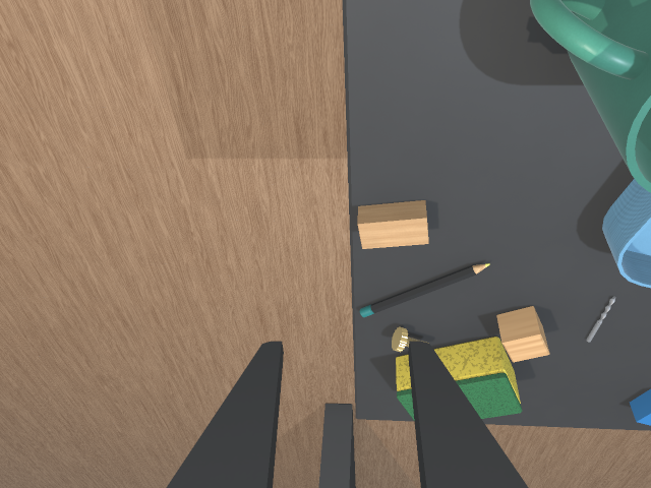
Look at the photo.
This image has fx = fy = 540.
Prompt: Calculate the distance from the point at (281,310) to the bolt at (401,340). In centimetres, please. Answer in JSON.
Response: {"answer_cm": 111.3}

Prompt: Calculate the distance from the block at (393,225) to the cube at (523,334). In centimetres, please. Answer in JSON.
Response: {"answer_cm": 14.1}

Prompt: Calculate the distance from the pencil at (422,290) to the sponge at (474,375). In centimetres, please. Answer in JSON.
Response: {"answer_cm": 8.7}

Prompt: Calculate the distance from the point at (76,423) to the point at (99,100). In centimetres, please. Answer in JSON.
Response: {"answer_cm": 154.2}

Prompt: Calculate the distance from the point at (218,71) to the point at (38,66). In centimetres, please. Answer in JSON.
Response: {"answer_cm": 34.7}

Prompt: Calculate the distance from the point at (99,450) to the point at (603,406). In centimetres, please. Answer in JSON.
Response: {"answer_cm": 229.6}

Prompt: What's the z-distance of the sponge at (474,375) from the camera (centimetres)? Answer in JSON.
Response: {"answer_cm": 41.9}

